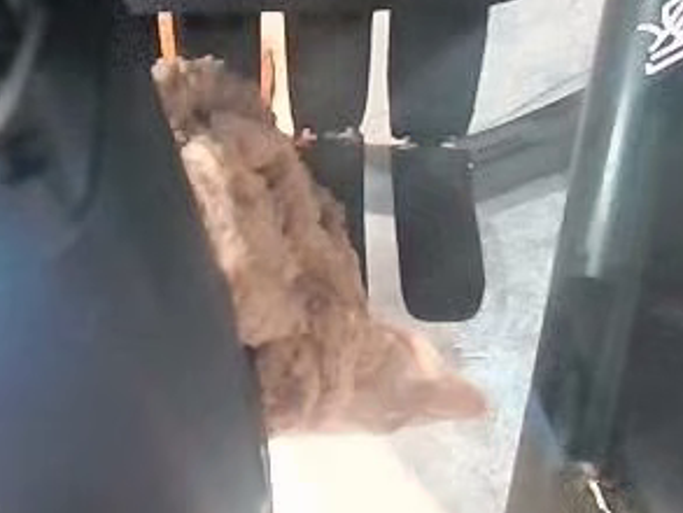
So how far away from us is the spot at (x=131, y=33) in this picture?
=> 58 mm
Say which is nearer to the lens: the spot at (x=637, y=24) or the spot at (x=385, y=420).
=> the spot at (x=385, y=420)
How far from the camera would you say the spot at (x=339, y=301) is?
=> 109 mm
need distance the spot at (x=339, y=301) to the spot at (x=5, y=495)
=> 55 mm
Could you estimate how far the spot at (x=444, y=259) is from the camera?
=> 135 mm
Report the point-to-point distance between the spot at (x=444, y=259) and the spot at (x=213, y=353).
=> 71 mm
How far is the spot at (x=5, y=495) from where the picture was taken?
=> 67 mm
Check whether the distance from the camera to the spot at (x=213, y=353) is below 150 mm.
=> yes
